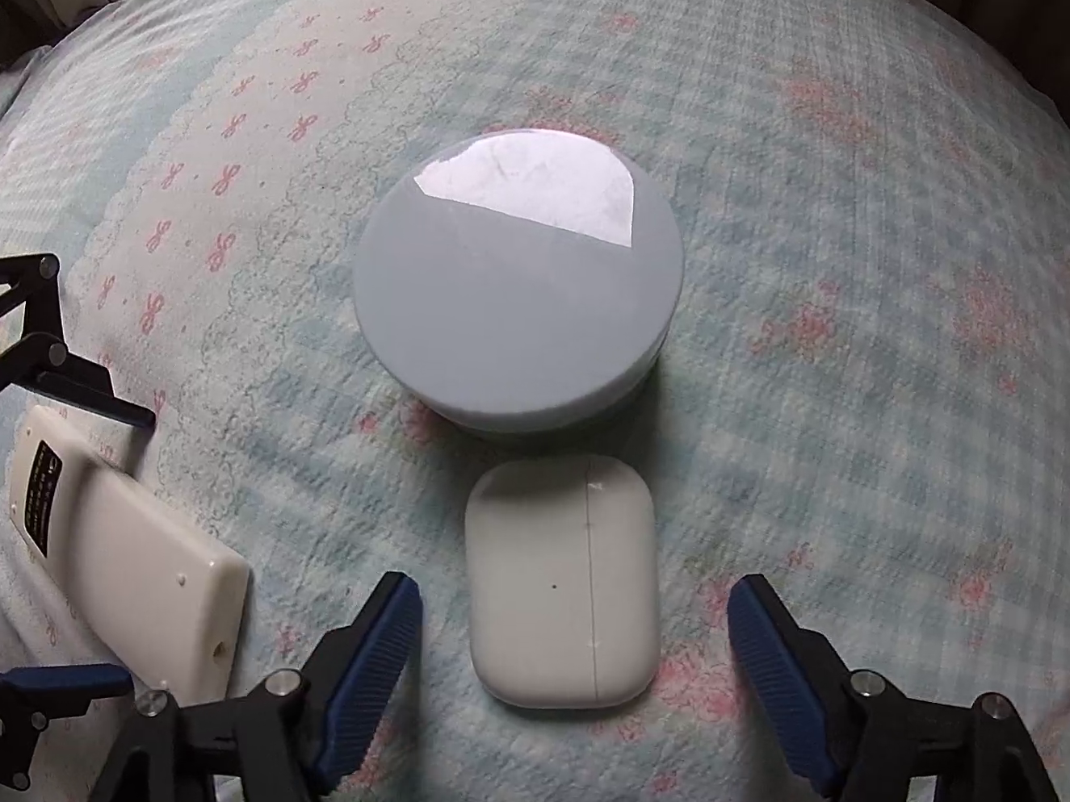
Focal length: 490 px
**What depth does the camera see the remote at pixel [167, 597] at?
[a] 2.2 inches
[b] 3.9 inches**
b

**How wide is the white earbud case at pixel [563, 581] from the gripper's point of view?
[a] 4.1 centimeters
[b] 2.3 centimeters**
a

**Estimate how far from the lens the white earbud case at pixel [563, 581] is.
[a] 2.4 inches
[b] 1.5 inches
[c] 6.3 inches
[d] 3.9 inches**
d

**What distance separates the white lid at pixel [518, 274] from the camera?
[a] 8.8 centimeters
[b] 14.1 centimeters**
a

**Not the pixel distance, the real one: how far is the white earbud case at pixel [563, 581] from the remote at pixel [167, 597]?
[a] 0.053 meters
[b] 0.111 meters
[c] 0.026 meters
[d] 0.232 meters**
b

